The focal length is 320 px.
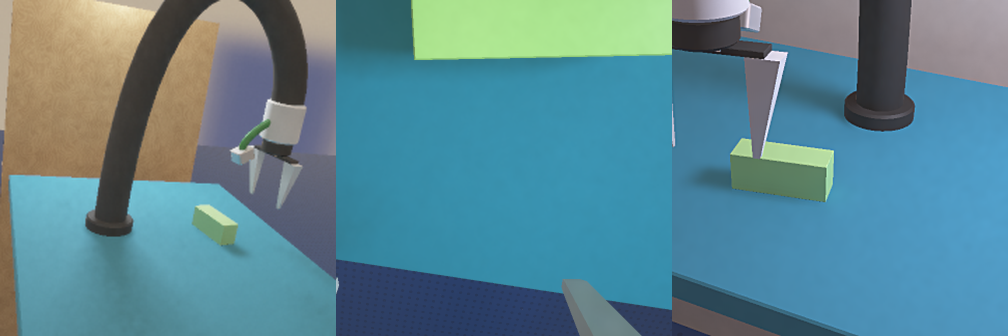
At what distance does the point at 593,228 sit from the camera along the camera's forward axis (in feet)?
0.676

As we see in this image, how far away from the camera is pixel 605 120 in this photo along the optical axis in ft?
0.589

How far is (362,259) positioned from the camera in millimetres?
190

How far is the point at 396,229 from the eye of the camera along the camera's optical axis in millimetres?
185

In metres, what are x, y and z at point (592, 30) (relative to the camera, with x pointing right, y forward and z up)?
(0.030, 0.120, 0.048)

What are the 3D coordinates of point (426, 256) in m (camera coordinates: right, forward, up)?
(-0.049, 0.196, -0.056)

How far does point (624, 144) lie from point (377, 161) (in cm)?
13.4

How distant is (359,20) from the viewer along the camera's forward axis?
14.0cm

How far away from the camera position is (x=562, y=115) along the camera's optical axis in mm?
175

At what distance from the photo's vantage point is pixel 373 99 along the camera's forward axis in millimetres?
154

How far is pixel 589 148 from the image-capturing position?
18.5 centimetres

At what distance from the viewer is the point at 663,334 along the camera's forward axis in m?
1.682

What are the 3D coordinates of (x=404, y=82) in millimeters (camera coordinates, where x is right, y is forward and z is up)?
(-49, 154, 42)
